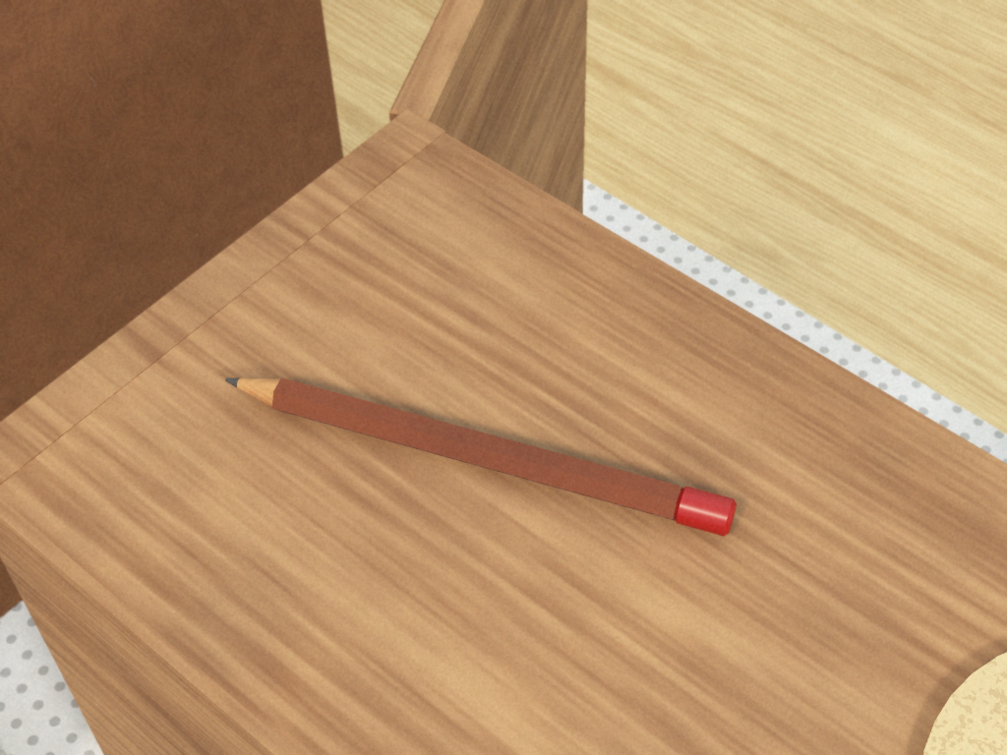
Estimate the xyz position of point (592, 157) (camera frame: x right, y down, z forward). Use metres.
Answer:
(0.107, -0.265, 1.885)

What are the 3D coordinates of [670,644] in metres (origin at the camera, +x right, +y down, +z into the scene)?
(0.042, 0.068, 0.397)

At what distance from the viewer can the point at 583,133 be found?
0.81 metres

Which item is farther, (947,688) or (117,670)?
(117,670)

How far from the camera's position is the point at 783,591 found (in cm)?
40.5

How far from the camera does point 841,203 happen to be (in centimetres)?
182.8

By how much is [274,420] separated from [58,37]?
1.723ft

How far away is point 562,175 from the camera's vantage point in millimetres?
777

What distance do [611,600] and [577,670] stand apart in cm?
2.2

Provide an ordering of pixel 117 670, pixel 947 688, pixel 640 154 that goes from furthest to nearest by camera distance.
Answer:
pixel 640 154 > pixel 117 670 > pixel 947 688

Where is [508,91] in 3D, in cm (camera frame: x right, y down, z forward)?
(0.2, -11.4, 62.6)

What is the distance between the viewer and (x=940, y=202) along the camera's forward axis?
71.84 inches

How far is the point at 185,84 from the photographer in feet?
3.24

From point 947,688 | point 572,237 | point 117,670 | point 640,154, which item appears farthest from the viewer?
point 640,154

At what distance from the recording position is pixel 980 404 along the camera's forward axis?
1641 millimetres

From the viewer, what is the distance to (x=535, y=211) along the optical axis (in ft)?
1.61

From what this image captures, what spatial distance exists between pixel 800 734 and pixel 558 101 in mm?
410

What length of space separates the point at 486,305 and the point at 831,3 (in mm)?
1709

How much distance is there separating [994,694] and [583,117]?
18.69 inches

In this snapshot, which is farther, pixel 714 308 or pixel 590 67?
pixel 590 67

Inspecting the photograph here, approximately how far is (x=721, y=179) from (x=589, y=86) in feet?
0.74

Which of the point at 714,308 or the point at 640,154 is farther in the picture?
the point at 640,154

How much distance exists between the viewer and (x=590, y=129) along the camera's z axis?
1.92 meters
